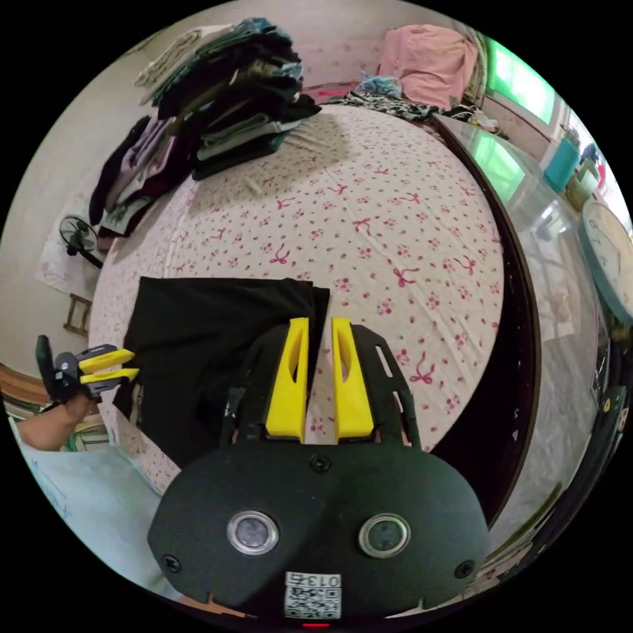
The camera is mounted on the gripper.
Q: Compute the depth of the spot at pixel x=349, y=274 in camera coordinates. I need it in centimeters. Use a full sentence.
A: The camera is separated from the spot at pixel x=349, y=274 by 19.7 cm.
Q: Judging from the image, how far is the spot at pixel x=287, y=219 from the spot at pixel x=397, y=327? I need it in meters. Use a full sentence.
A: The actual distance between the spot at pixel x=287, y=219 and the spot at pixel x=397, y=327 is close to 0.202 m.
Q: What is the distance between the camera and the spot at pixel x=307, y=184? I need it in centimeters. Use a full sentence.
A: Relative to the camera, the spot at pixel x=307, y=184 sits at a depth of 25.2 cm.
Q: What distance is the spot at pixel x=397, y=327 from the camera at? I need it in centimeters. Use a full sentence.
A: The spot at pixel x=397, y=327 lies at roughly 17.3 cm from the camera.
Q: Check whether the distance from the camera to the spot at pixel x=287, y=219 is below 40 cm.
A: Yes
